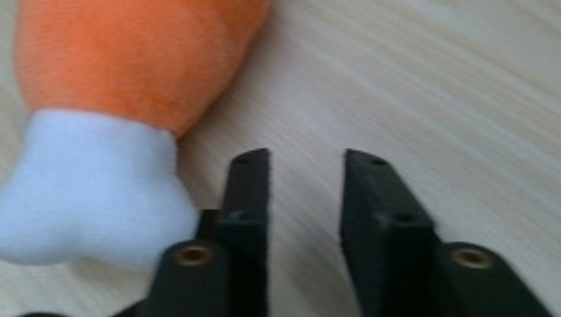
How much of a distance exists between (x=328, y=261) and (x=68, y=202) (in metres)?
0.068

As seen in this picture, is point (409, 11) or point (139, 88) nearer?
point (139, 88)

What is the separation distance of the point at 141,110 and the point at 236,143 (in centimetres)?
3.7

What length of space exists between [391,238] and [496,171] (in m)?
0.077

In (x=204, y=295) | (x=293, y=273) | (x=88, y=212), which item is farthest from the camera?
(x=293, y=273)

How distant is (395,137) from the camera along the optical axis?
137 millimetres

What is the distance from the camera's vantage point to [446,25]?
0.154 meters

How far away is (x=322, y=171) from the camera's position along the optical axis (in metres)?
0.133

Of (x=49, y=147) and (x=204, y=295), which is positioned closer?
(x=204, y=295)

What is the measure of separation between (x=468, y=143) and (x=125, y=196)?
3.94 inches

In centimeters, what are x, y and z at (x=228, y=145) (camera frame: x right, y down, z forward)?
(-1.6, -0.4, 13.6)

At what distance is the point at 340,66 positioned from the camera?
0.147 m

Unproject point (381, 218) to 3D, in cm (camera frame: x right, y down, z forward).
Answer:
(1.6, 1.0, 7.3)

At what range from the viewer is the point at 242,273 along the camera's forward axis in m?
0.073

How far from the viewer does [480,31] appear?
15.3 centimetres

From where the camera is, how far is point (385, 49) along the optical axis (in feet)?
0.492

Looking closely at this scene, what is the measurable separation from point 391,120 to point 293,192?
1.52 inches

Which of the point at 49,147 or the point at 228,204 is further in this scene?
the point at 49,147

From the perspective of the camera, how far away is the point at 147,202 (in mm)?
102

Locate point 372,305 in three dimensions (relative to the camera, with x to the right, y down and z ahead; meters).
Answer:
(0.016, 0.025, 0.077)

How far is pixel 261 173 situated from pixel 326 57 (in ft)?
0.244

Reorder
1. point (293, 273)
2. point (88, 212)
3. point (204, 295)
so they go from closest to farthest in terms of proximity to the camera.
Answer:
point (204, 295) → point (88, 212) → point (293, 273)

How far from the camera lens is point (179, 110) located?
0.113 m
